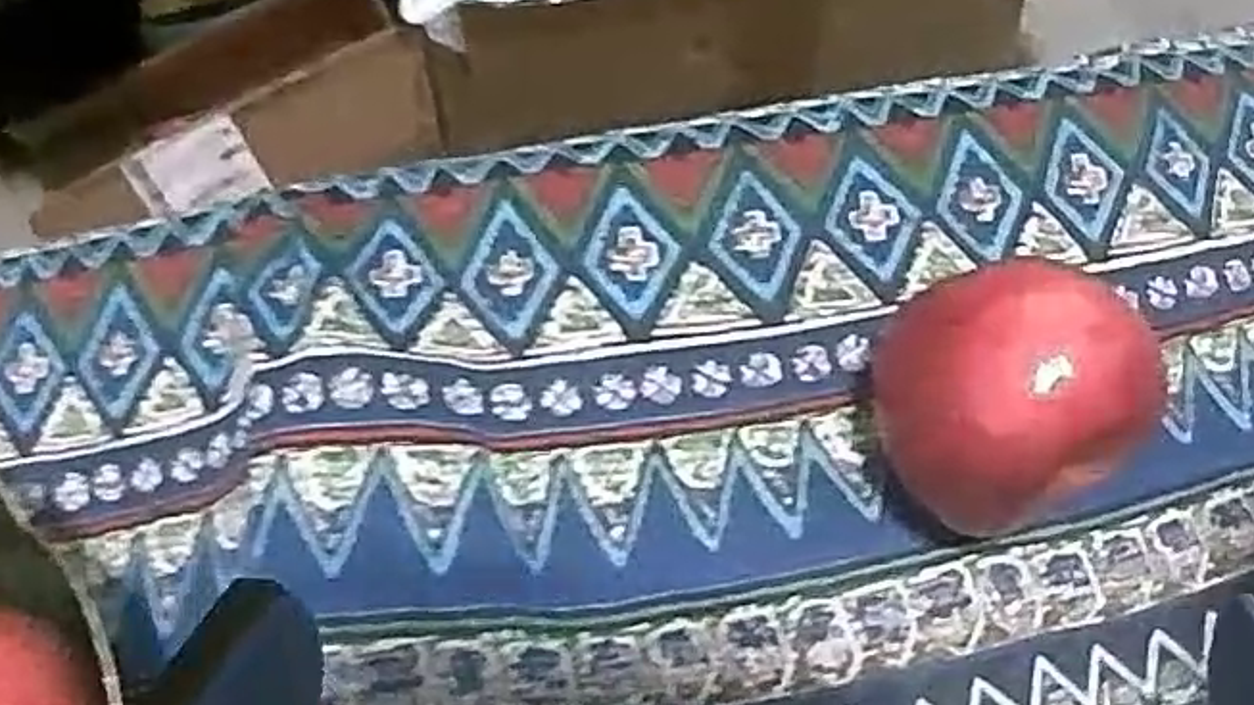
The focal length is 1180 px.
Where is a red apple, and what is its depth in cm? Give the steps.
Pixel: (1016, 383)
Endpoints: (884, 452), (1144, 319)
Size in the image = sqrt((1144 - 884)^2 + (452 - 319)^2) = 292 px
Actual size: about 7.2 cm
Distance = focal length * actual size / size in the image = 1180 * 7.2 / 292 = 29.1 cm
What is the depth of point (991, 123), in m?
0.368
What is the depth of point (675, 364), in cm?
32.9
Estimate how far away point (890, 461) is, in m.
0.295
